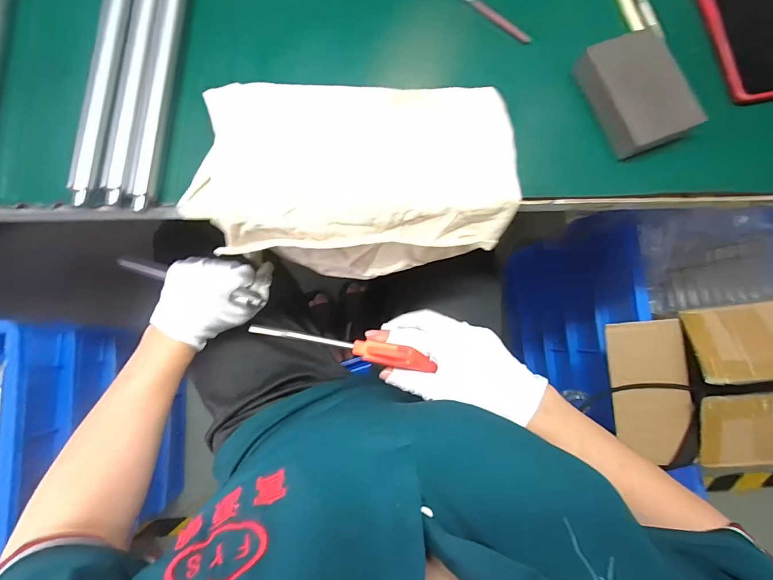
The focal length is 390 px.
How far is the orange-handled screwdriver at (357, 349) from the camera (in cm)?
33.4
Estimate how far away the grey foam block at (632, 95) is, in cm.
33.8
